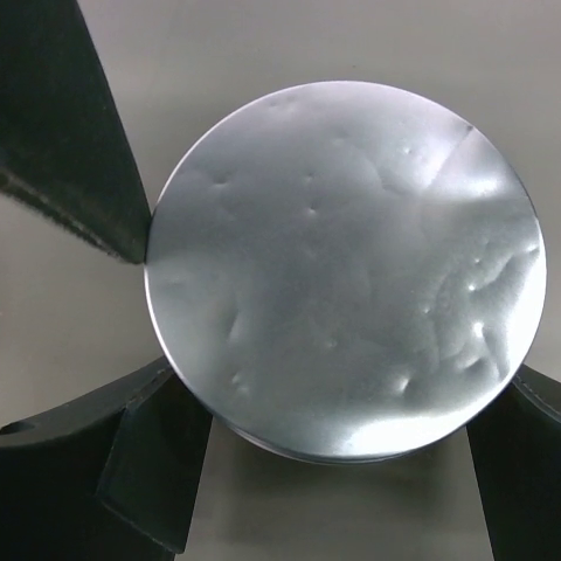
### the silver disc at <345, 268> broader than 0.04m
yes

